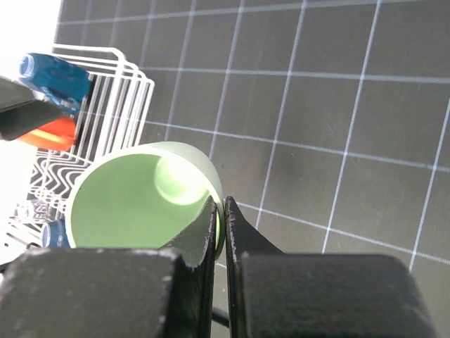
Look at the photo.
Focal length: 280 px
Set the gripper width for the blue mug at (44, 73): how wide is it?
a. 2.0 cm b. 4.0 cm c. 1.0 cm d. 8.1 cm
d
For my depth test, please say which of the blue mug at (44, 73) and the pale green tumbler at (138, 196) is the farther object.
a. the blue mug b. the pale green tumbler
a
